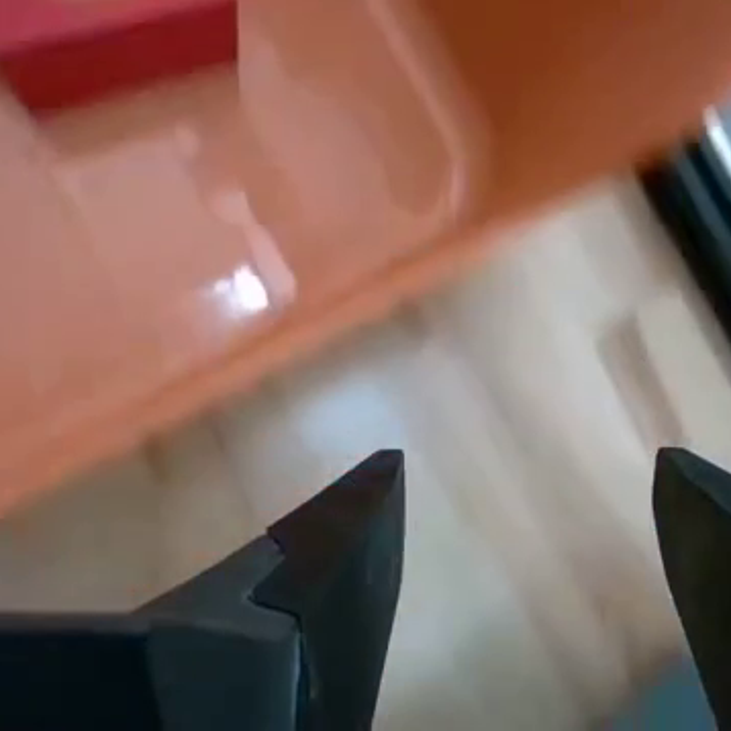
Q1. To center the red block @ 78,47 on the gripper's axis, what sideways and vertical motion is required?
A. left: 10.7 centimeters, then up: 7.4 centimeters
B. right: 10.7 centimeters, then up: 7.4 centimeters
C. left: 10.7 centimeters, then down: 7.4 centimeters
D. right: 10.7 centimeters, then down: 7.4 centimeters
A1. A

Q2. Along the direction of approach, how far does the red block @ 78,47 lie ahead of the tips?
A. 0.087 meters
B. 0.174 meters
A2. A

